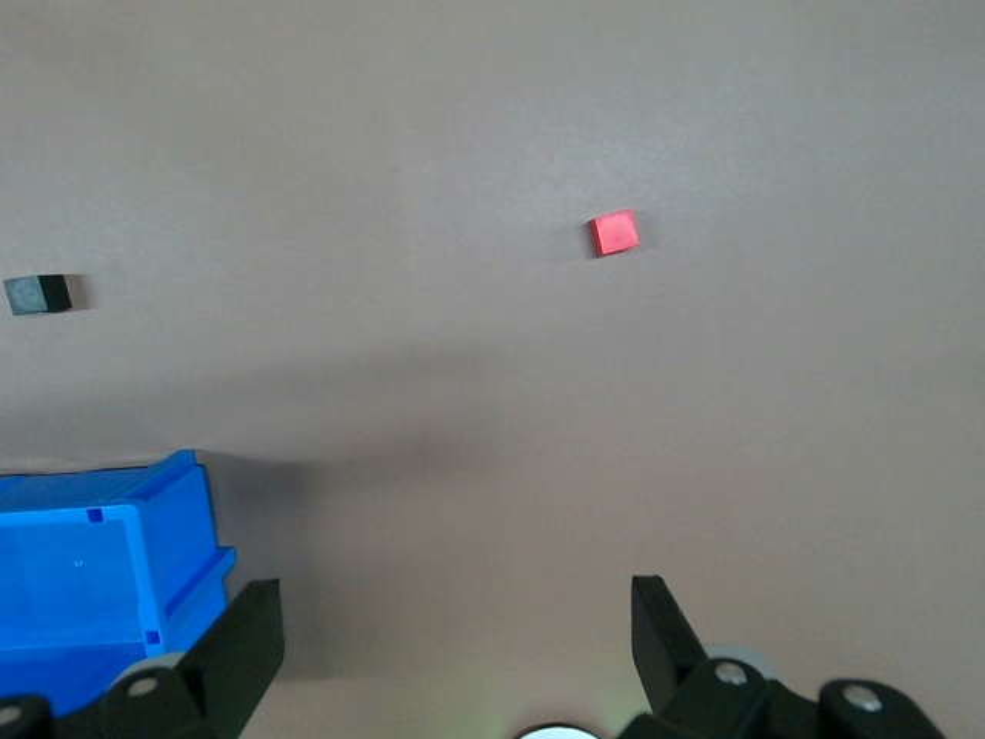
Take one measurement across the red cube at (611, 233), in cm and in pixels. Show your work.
Real size ≈ 4.0 cm
Endpoints: (593, 238), (635, 228)
Size in the image = √((635 - 593)² + (238 - 228)²) = 43 px
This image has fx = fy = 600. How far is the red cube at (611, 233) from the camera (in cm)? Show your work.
Depth = focal length × real size / size in the image = 600 × 4.0 / 43 = 55.8 cm
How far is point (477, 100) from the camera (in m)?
0.56
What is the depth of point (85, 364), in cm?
62.6
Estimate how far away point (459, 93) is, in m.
0.56
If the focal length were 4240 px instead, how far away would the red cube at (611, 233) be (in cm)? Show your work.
Depth = focal length × real size / size in the image = 4240 × 4.0 / 43 = 394.4 cm
